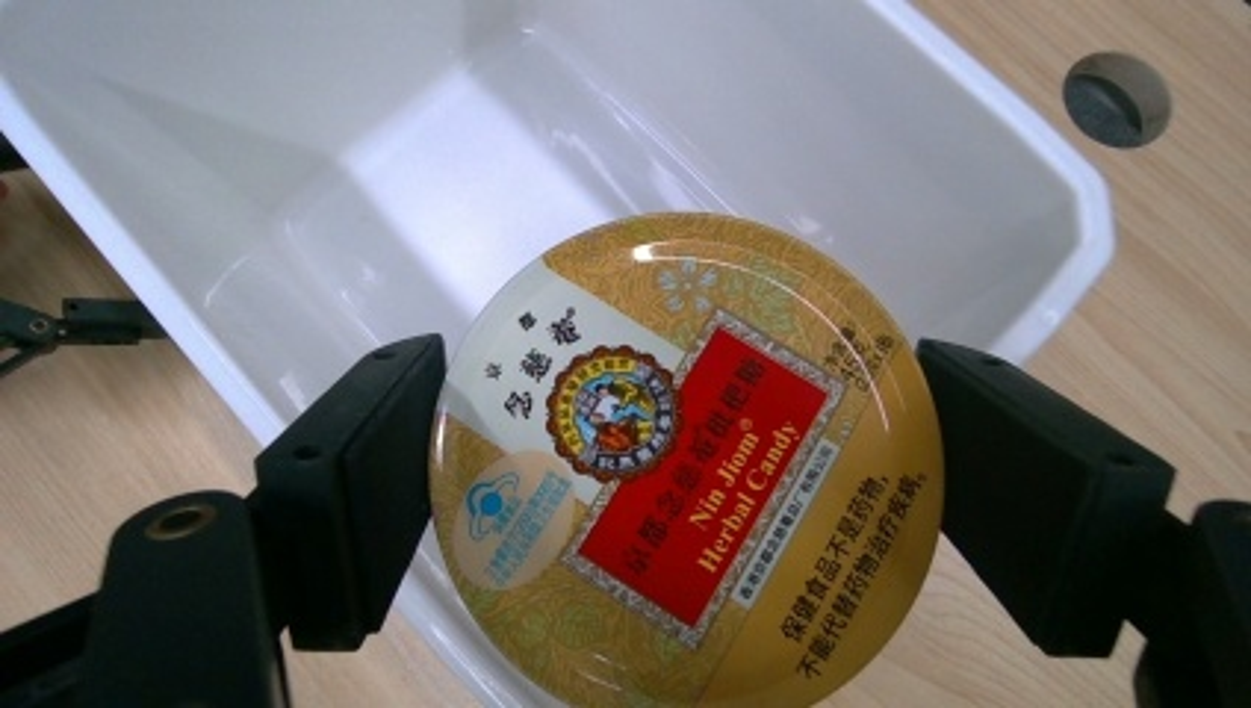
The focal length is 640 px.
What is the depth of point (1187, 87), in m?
0.29
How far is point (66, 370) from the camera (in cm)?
26.4
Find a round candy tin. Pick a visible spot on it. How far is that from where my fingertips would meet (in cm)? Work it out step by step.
Where the fingertips would meet: pixel (675, 391), depth ≈ 11.2 cm
Round candy tin: pixel (688, 452), depth ≈ 8.1 cm
Forward = object depth - fingertip depth = 8.1 - 11.2 = -3.1 cm
Right of the fingertips ≈ -0.1 cm
Down from the fingertips ≈ 0.6 cm
Straight-line distance = √(forward² + right² + down²) = √((-3.1)² + (-0.1)² + 0.6²) = 3.2 cm
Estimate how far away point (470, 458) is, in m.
0.08
